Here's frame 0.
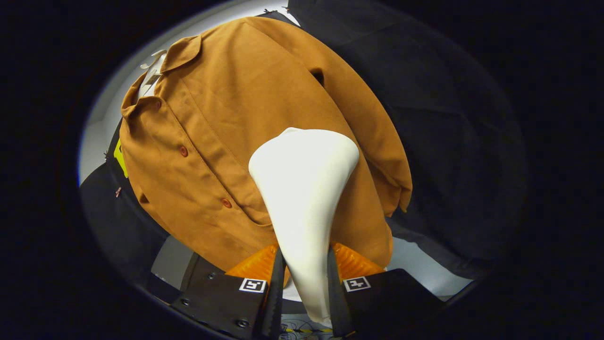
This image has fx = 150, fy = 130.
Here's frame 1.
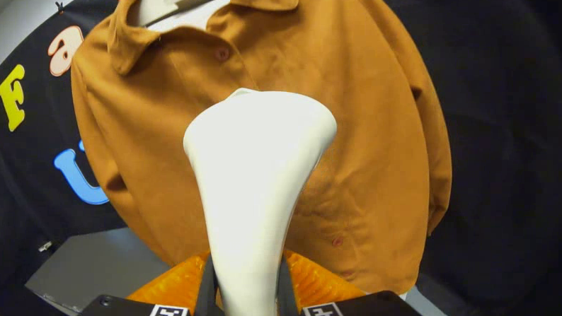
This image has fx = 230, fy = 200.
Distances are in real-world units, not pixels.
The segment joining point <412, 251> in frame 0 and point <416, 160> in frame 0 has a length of 78.5 cm.
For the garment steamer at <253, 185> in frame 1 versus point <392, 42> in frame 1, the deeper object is point <392, 42> in frame 1.
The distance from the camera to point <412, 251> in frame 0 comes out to 78.4 cm.
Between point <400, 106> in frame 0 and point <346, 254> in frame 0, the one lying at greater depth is point <400, 106> in frame 0.
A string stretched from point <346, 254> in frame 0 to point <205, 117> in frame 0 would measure 20.9 cm.
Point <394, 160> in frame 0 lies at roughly 19.9 cm from the camera.
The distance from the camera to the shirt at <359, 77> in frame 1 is 22.5 cm.
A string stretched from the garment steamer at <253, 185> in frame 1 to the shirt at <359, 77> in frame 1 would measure 18.4 cm.
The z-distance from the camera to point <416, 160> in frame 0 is 54.8 cm.
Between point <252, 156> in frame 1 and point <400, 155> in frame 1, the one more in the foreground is point <252, 156> in frame 1.
